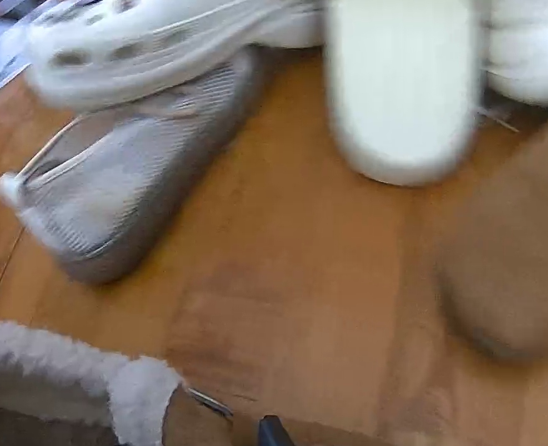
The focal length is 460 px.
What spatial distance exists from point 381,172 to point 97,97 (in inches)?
7.73

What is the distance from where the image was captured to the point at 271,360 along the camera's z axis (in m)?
0.259

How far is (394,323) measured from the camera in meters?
0.249

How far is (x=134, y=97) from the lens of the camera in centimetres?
31.6

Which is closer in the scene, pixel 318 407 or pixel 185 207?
pixel 318 407

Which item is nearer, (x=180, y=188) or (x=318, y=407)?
(x=318, y=407)

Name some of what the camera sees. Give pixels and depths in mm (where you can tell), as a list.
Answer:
- cream slide (404, 44): 273 mm
- white clog (145, 40): 298 mm
- fleece-lined tan slipper (14, 388)

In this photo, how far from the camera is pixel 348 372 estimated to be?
24.1cm

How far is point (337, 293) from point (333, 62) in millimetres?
148

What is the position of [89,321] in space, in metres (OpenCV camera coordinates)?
(-0.136, 0.070, 0.320)

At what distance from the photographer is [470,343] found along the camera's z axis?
22.7 cm

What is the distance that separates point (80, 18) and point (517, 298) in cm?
32.0

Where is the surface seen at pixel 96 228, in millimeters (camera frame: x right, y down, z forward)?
(-123, 1, 313)

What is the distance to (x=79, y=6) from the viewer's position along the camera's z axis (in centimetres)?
29.9

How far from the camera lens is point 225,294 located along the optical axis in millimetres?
295

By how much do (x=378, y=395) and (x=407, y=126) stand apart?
0.525ft

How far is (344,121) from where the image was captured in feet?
0.966
